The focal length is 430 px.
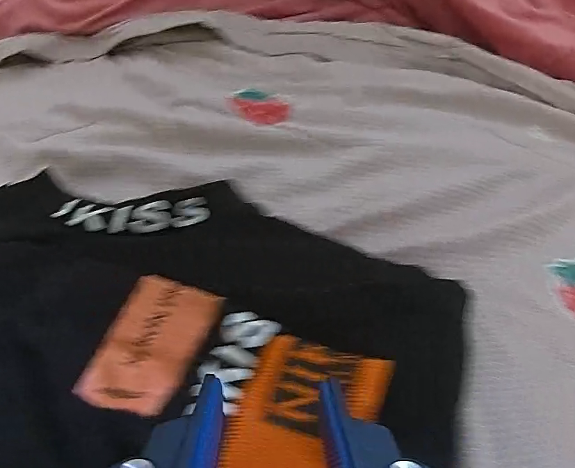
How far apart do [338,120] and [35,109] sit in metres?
0.28

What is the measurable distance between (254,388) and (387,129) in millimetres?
248

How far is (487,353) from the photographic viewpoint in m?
0.20

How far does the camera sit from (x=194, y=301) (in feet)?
0.64

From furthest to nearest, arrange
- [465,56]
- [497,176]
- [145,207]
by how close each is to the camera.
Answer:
[465,56] → [497,176] → [145,207]

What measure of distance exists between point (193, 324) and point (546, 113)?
0.41 metres

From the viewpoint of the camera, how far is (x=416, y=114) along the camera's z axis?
1.181 feet

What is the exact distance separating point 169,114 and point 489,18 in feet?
1.22

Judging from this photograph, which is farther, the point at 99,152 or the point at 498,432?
the point at 99,152

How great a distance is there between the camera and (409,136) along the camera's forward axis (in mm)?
333

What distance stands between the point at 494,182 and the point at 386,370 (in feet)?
0.68

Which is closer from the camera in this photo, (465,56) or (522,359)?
(522,359)

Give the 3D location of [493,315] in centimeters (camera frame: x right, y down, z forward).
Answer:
(11.7, 4.3, 21.7)

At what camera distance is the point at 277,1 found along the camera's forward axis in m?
0.48

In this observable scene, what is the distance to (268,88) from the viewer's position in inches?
14.73

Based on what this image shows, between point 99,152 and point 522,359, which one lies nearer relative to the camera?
point 522,359

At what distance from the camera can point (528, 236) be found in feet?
0.87

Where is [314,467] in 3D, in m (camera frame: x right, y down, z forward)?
(0.011, 0.084, 0.138)

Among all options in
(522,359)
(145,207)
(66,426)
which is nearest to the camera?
(66,426)

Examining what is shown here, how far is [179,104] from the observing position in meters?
0.34

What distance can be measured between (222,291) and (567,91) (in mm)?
439

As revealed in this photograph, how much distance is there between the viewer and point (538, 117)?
38.5 centimetres

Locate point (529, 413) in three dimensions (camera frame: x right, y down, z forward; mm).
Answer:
(122, 85, 173)
